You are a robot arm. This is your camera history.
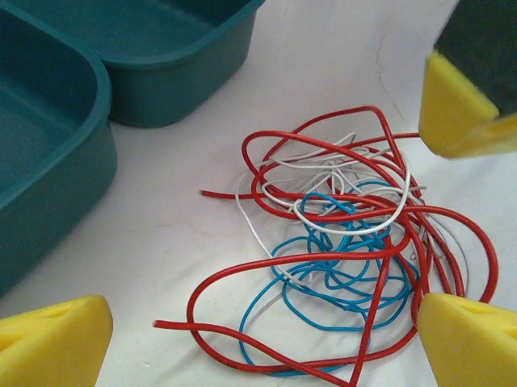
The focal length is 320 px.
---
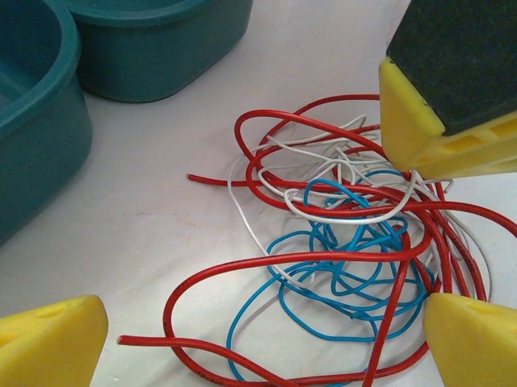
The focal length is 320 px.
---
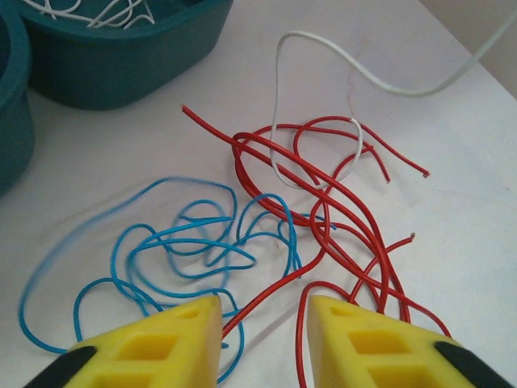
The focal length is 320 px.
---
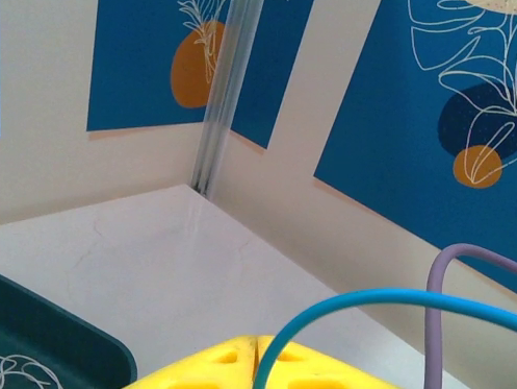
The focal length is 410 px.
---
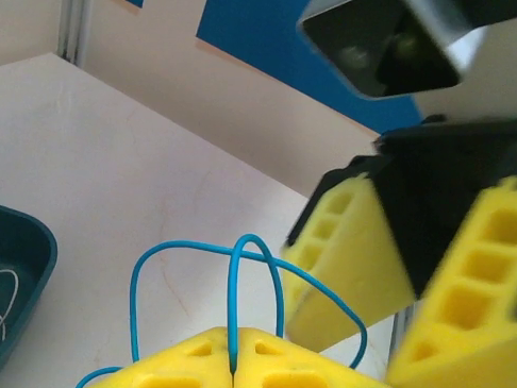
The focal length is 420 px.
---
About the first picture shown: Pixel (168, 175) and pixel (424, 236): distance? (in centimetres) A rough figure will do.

About 17 cm.

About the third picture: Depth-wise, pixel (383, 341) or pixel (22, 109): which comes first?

Pixel (383, 341).

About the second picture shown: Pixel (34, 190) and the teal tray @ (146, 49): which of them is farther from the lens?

The teal tray @ (146, 49).

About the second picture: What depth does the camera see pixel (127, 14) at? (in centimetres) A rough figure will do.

About 14 cm.

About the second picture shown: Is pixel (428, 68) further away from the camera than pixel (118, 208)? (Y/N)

N.

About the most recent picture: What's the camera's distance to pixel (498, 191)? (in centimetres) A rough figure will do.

About 12 cm.

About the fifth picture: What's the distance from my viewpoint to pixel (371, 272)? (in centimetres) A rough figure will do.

About 16 cm.

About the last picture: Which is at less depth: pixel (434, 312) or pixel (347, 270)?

Pixel (434, 312).

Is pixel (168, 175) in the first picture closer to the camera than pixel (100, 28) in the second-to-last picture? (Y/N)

Y.

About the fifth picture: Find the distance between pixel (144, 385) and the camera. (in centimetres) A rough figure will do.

About 7 cm.

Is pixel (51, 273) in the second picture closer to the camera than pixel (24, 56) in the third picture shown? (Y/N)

N.

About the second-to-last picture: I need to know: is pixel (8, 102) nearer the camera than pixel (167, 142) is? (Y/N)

Y.

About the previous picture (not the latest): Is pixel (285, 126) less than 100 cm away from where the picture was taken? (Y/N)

Y.

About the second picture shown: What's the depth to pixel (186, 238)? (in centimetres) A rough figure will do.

About 16 cm.

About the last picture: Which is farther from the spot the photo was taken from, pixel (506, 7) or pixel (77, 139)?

Pixel (77, 139).

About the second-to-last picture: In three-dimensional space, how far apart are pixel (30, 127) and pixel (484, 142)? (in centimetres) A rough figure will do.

About 62 cm.

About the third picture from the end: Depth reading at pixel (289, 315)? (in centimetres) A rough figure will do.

About 18 cm.

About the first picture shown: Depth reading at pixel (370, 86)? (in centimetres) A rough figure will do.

About 29 cm.

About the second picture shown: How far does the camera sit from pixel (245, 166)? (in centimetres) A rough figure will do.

About 19 cm.

